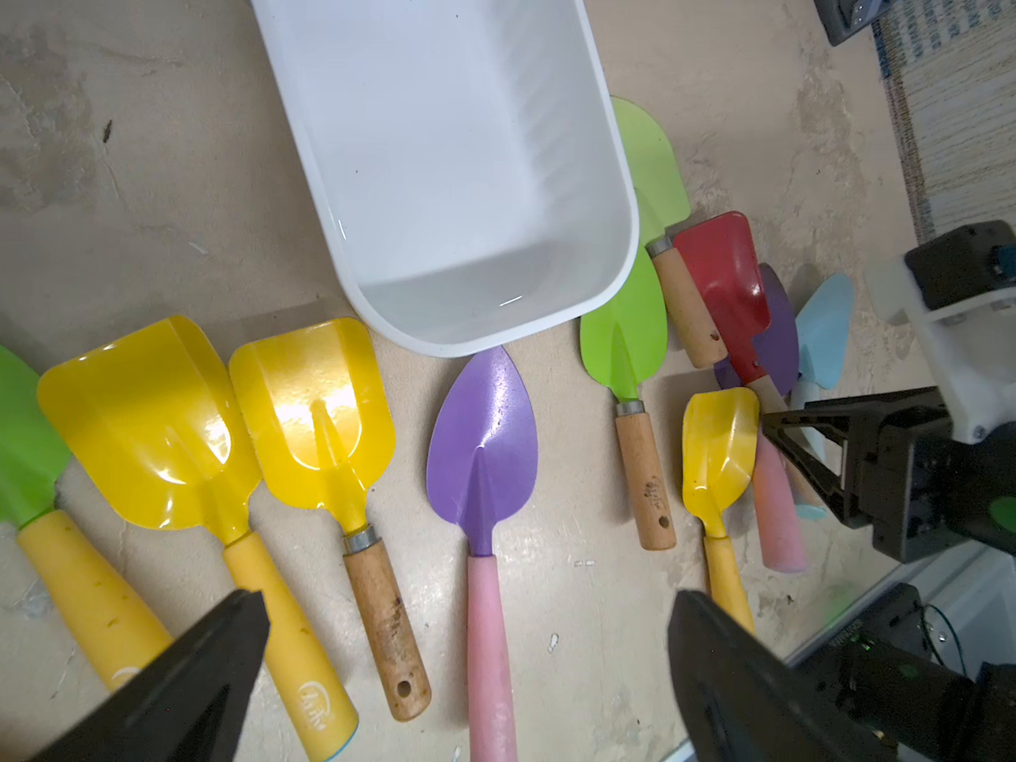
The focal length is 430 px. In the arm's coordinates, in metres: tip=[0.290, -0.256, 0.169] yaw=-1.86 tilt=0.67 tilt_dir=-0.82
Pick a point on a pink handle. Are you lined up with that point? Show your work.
Pink handle: at (490, 655)
Spot straight below the gripper: (368, 495)
Error right in the image ≈ 0.065 m
Error up in the image ≈ -0.083 m
Image right, in the arm's axes = (cos(yaw), sin(yaw)) = (cos(-1.86), sin(-1.86)) = (-0.285, -0.958)
Image up, in the arm's axes = (-sin(yaw), cos(yaw)) = (0.958, -0.285)
Move = error right × image right + error up × image up = 0.065 × (-0.285, -0.958) + (-0.083) × (0.958, -0.285) = (-0.098, -0.039) m
Target = tip + move = (0.290, -0.256) + (-0.098, -0.039) = (0.192, -0.295) m
Length of the move = √((-0.098)² + (-0.039)²) = 0.105 m
Lined up (within 0.02 m)? 0.105 ≥ 0.02, so no
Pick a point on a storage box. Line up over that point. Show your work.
Storage box: at (453, 165)
Spot straight below the gripper: (368, 495)
Error right in the image ≈ 0.046 m
Error up in the image ≈ 0.182 m
Image right, in the arm's axes = (cos(yaw), sin(yaw)) = (cos(-1.86), sin(-1.86)) = (-0.285, -0.958)
Image up, in the arm's axes = (-sin(yaw), cos(yaw)) = (0.958, -0.285)
Move = error right × image right + error up × image up = 0.046 × (-0.285, -0.958) + 0.182 × (0.958, -0.285) = (0.161, -0.096) m
Target = tip + move = (0.290, -0.256) + (0.161, -0.096) = (0.451, -0.352) m
Length of the move = √(0.161² + (-0.096)²) = 0.187 m
Lined up to begin with (within 0.02 m)? 0.187 ≥ 0.02, so no
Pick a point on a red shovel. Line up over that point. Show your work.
Red shovel: at (724, 277)
Spot straight below the gripper: (368, 495)
Error right in the image ≈ 0.260 m
Error up in the image ≈ 0.136 m
Image right, in the arm's axes = (cos(yaw), sin(yaw)) = (cos(-1.86), sin(-1.86)) = (-0.285, -0.958)
Image up, in the arm's axes = (-sin(yaw), cos(yaw)) = (0.958, -0.285)
Move = error right × image right + error up × image up = 0.260 × (-0.285, -0.958) + 0.136 × (0.958, -0.285) = (0.056, -0.288) m
Target = tip + move = (0.290, -0.256) + (0.056, -0.288) = (0.346, -0.544) m
Length of the move = √(0.056² + (-0.288)²) = 0.293 m
Lined up to begin with (within 0.02 m)? 0.293 ≥ 0.02, so no
